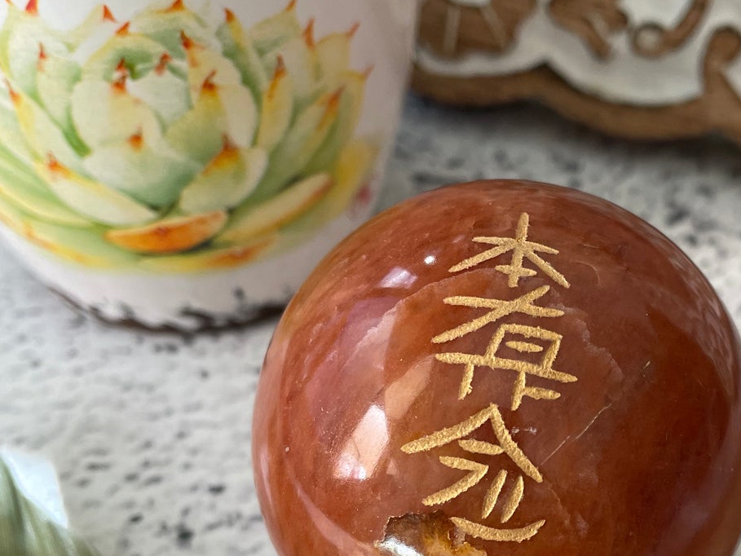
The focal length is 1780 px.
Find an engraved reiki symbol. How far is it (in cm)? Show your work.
Pixel: (499, 355)
Edges: (477, 537), (524, 214)
Size in the image = sqrt((524 - 477)^2 + (537 - 214)^2) = 326 px
True size: about 3.5 cm
Depth = focal length * true size / size in the image = 1780 * 3.5 / 326 = 19.1 cm
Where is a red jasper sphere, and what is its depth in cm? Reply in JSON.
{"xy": [503, 435], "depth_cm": 18.7}
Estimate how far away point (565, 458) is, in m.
0.187
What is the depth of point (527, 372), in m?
0.189
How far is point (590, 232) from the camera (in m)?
0.202
